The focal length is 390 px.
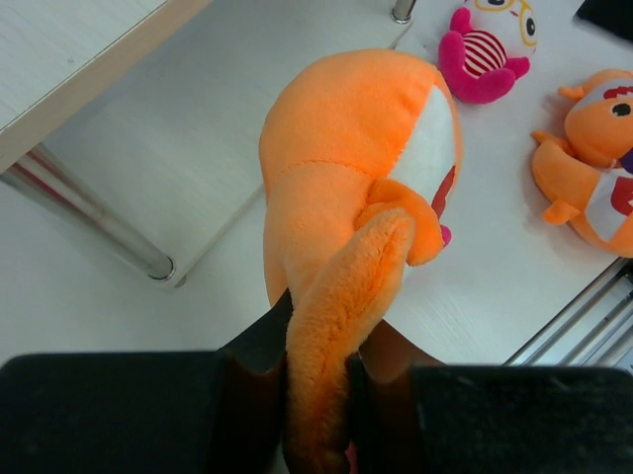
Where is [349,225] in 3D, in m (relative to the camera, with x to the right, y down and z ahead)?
(0.010, -0.004, 0.132)

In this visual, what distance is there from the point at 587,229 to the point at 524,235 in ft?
0.244

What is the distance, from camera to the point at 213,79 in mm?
469

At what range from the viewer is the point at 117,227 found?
0.259m

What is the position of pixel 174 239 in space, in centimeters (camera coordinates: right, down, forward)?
(-15.6, 0.2, 40.9)

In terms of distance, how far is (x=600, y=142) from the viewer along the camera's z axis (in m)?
0.509

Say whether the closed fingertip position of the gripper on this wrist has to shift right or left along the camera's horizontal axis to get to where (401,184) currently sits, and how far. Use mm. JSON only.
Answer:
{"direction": "right", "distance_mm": 30}

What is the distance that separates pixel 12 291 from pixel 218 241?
0.234m

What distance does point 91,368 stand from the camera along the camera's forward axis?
0.034m

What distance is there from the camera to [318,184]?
0.487ft

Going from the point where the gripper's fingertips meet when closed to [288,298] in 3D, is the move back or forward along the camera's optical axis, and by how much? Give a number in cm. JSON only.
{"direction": "back", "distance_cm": 3.4}

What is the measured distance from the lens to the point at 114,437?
0.030 metres

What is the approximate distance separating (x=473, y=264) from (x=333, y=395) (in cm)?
48.2

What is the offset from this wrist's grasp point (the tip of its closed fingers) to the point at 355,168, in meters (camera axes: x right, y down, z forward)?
(0.013, -0.047, 0.007)

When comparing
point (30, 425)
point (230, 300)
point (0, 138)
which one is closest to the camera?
point (30, 425)

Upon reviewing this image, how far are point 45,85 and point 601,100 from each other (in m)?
0.627

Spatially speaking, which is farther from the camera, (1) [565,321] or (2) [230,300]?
(1) [565,321]

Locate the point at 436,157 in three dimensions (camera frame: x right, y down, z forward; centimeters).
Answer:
(5.1, -3.6, 17.2)

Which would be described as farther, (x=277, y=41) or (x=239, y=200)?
(x=277, y=41)

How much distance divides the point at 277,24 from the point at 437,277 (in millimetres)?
393

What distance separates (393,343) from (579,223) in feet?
1.760

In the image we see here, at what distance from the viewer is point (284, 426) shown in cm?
6.8

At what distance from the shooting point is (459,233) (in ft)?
1.718

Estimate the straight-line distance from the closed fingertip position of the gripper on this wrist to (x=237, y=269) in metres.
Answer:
0.340

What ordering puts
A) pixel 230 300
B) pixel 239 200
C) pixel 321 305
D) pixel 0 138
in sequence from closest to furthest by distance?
pixel 321 305 → pixel 0 138 → pixel 239 200 → pixel 230 300

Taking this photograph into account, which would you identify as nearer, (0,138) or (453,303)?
(0,138)

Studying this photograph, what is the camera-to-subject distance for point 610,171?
0.518 metres
